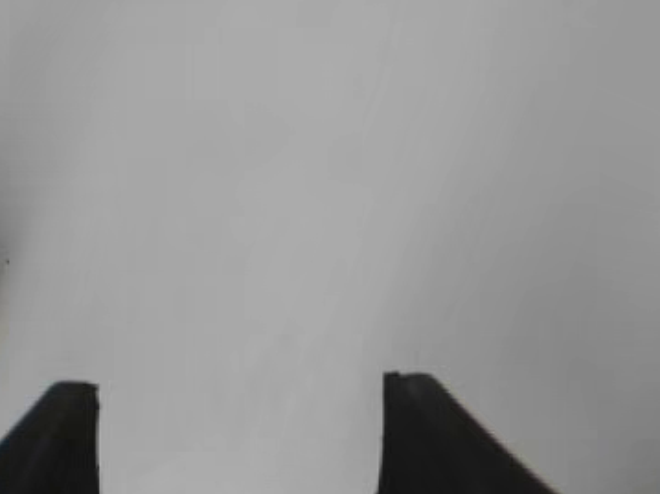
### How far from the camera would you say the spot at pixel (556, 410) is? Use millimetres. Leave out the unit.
407

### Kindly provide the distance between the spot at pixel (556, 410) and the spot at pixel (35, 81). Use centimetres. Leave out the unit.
31

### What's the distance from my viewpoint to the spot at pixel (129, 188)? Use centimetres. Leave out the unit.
45

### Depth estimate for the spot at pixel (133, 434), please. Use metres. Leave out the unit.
0.42

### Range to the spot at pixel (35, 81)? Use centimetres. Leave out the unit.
47

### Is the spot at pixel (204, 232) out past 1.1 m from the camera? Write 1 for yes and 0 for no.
0

